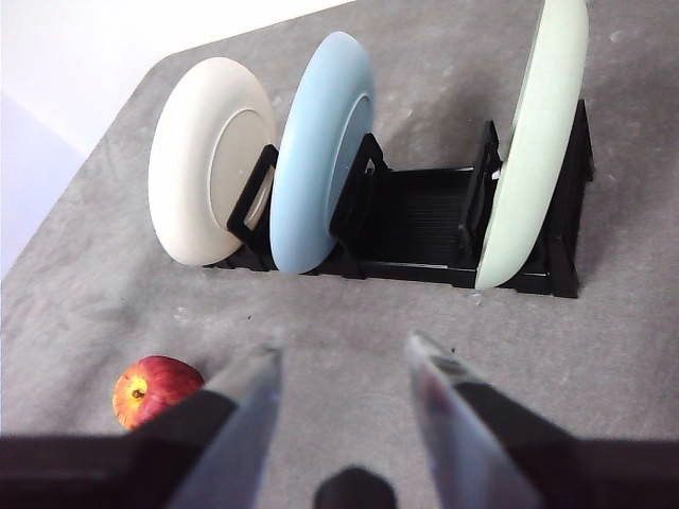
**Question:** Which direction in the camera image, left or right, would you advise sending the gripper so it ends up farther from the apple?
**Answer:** Right

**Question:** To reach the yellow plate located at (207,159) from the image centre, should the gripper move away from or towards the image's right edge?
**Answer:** Away from

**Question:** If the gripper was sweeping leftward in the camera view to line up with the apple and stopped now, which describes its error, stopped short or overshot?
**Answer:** Stopped short

